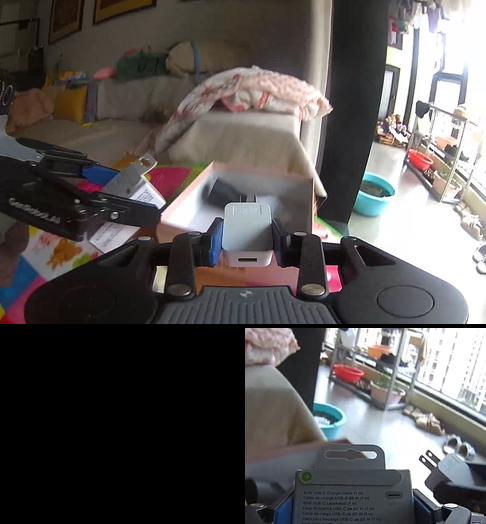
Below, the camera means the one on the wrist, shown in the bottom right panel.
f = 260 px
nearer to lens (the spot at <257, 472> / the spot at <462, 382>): spot at <257, 472>
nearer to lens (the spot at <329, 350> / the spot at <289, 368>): spot at <289, 368>
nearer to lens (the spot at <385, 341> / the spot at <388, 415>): spot at <388, 415>
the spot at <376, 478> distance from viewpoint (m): 0.13
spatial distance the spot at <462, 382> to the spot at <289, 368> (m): 1.79
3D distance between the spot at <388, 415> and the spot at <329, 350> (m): 1.60
